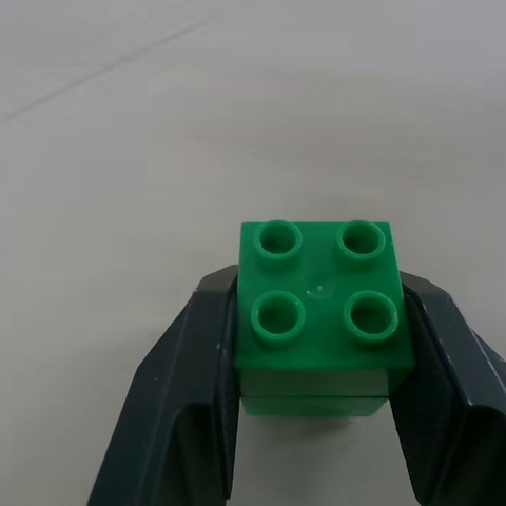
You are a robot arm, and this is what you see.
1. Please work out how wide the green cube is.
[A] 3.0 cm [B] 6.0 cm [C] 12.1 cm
A
